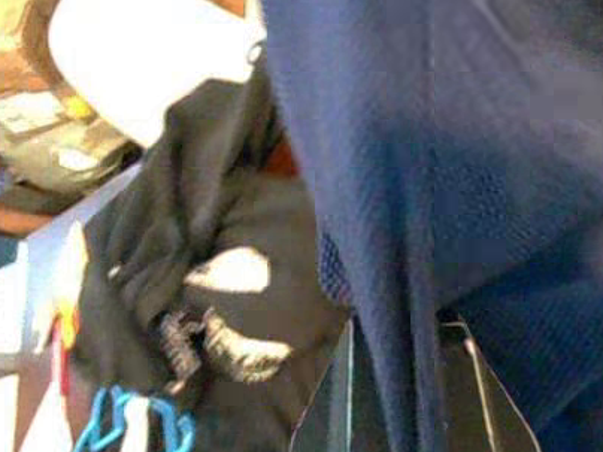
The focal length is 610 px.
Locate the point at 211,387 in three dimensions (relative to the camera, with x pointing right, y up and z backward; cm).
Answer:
(-6.7, -12.1, -45.7)

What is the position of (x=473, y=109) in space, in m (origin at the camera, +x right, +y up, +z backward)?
(0.030, 0.020, -0.105)

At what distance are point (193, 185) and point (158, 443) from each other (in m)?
0.217

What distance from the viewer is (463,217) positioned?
3.73 inches

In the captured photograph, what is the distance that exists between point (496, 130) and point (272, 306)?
0.306 metres

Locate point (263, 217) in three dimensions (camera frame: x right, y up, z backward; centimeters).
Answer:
(-2.6, 0.6, -41.5)

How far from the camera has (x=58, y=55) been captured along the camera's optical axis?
0.809m

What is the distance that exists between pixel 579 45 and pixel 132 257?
0.365 m

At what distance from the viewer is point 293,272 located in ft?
1.285

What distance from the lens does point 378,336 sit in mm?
73

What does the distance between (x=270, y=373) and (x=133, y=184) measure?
186 mm

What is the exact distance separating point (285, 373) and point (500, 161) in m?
0.321

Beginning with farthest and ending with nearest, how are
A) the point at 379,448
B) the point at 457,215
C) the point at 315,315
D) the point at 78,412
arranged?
the point at 78,412, the point at 315,315, the point at 457,215, the point at 379,448

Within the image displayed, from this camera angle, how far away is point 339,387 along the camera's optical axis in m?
0.074

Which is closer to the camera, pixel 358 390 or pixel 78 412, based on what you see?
pixel 358 390

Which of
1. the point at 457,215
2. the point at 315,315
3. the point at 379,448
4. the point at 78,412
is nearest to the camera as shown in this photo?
the point at 379,448

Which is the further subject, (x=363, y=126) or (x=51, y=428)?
(x=51, y=428)

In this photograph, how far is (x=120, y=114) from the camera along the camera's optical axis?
0.858 metres

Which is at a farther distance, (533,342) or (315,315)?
(315,315)

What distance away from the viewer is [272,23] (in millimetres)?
111

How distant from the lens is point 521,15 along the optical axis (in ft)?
0.568

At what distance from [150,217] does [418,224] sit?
0.418 metres

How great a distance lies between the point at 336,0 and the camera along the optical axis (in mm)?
100
